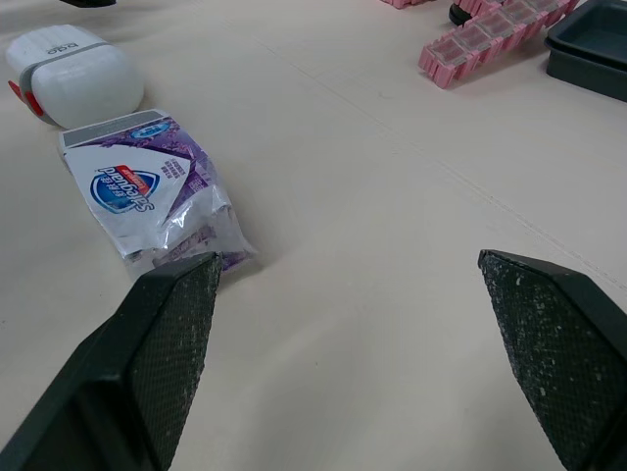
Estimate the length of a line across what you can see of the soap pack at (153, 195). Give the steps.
Real size ≈ 5.5 cm
Endpoints: (100, 223), (213, 166)
Size in pixels = √((213 - 100)² + (223 - 166)²) = 127 px
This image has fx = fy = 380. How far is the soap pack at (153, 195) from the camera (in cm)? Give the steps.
Depth = focal length × real size / size in pixels = 380 × 5.5 / 127 = 16.5 cm
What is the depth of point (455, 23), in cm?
35.0
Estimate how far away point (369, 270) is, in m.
0.175
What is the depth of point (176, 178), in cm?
17.9
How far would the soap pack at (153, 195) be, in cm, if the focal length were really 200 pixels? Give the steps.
Depth = focal length × real size / size in pixels = 200 × 5.5 / 127 = 8.7 cm
